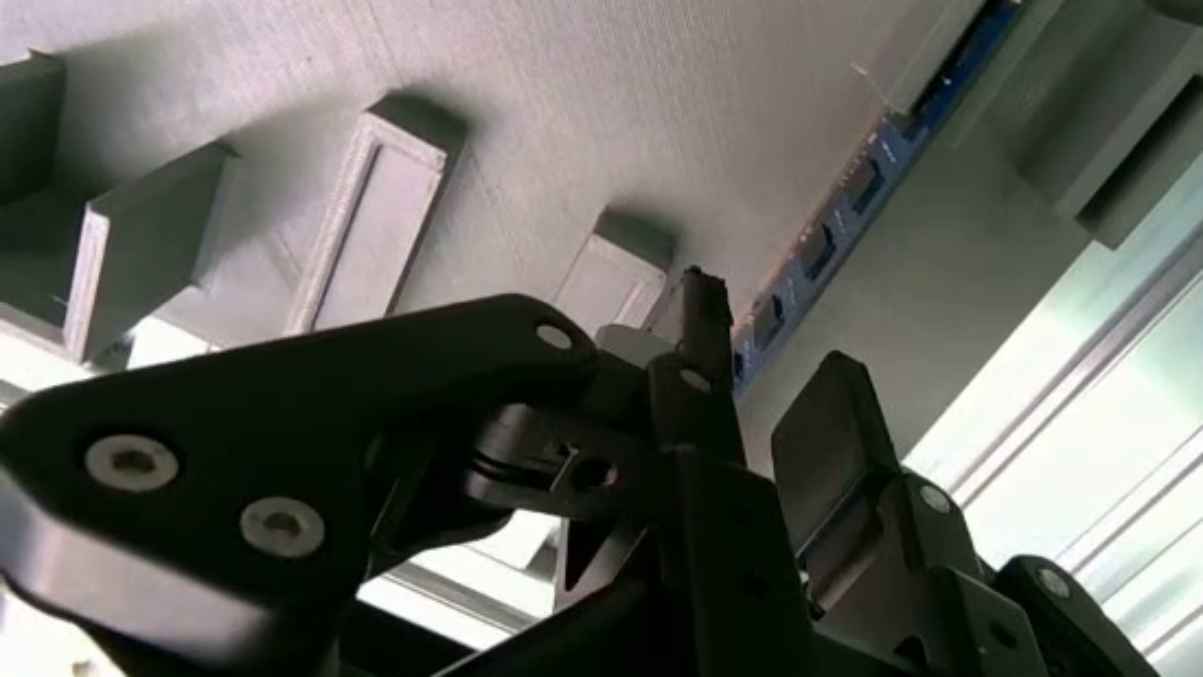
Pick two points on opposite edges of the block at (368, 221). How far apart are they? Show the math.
True size ≈ 1.8 cm
Opposite edges: (330, 206), (421, 244)
Size in pixels = √((421 - 330)² + (244 - 206)²) = 99 px
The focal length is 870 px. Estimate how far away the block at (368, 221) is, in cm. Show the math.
Depth = focal length · true size / size in pixels = 870 · 1.8 / 99 = 15.8 cm
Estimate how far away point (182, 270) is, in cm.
18.1
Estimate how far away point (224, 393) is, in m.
0.079
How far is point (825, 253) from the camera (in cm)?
15.9
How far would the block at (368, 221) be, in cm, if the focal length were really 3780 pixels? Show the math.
Depth = focal length · true size / size in pixels = 3780 · 1.8 / 99 = 68.7 cm
